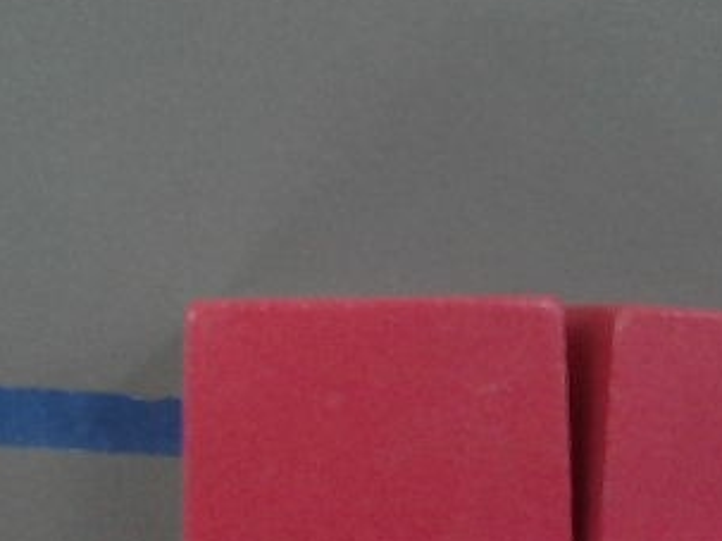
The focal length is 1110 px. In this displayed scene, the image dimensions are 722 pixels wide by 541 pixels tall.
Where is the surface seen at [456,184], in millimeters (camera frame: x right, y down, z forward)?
(17, -15, 195)

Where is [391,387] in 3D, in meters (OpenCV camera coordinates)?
(0.004, 0.015, 0.146)

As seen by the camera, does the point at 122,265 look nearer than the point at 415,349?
No

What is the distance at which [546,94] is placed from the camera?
19.7cm

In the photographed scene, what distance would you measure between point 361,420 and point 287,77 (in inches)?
2.87

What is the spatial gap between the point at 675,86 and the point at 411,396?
8.8 cm

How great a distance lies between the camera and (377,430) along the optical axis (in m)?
0.146

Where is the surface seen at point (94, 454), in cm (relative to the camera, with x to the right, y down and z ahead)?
(-4.5, 3.1, 18.8)

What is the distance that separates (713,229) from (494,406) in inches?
2.86

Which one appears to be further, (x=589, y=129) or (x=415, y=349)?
(x=589, y=129)

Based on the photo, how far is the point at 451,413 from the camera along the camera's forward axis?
0.481ft

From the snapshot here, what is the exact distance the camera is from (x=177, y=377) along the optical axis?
190 millimetres

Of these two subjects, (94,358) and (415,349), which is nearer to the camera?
(415,349)

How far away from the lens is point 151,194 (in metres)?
0.191

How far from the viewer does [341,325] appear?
0.480 ft

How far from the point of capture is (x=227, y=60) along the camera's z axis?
0.193 m

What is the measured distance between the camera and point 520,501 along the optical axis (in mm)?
147

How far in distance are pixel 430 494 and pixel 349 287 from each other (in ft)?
0.179

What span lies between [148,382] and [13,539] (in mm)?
34

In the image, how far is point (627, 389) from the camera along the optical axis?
0.147 meters
